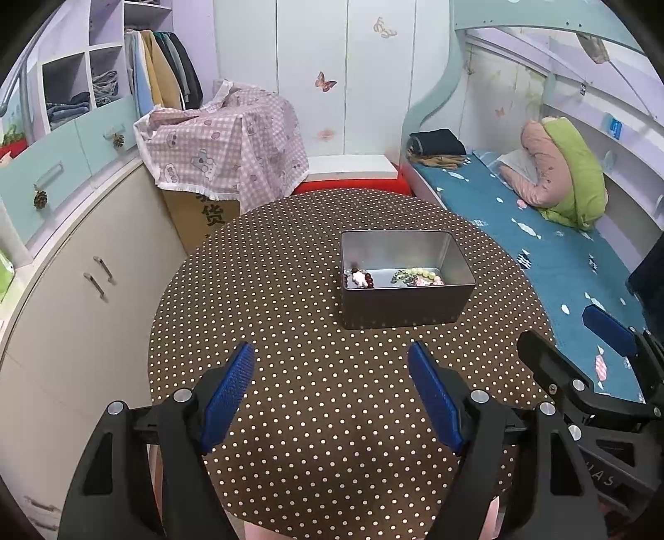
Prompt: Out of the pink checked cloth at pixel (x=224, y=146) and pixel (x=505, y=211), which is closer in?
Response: the pink checked cloth at pixel (x=224, y=146)

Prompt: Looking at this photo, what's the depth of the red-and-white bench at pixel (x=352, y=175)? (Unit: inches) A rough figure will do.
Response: 54 inches

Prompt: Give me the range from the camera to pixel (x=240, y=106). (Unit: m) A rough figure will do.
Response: 0.92 meters

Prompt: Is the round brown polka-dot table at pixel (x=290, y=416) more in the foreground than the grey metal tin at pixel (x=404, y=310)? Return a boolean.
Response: true

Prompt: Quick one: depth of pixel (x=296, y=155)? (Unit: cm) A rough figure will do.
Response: 129 centimeters

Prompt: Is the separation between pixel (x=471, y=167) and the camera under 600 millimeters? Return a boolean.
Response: false

